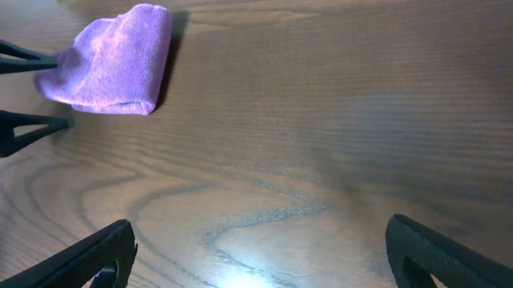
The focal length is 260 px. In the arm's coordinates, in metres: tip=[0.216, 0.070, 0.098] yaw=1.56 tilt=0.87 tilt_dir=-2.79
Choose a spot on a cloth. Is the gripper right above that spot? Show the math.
Cloth: pixel (104, 80)
Where the gripper would land: (312, 240)
Gap right in the picture ≈ -0.207 m
Gap up in the picture ≈ 0.163 m
Picture right, in the arm's axes = (cos(yaw), sin(yaw)) = (cos(1.56), sin(1.56)) = (0.011, 1.000)
Picture up, in the arm's axes = (-sin(yaw), cos(yaw)) = (-1.000, 0.011)
Move = gap right × picture right + gap up × picture up = -0.207 × (0.011, 1.000) + 0.163 × (-1.000, 0.011) = (-0.165, -0.205) m
New position = tip + move = (0.216, 0.070) + (-0.165, -0.205) = (0.051, -0.135) m
Length of the move = √((-0.165)² + (-0.205)²) = 0.263 m
Lined up (within 0.02 m)? 0.263 ≥ 0.02, so no
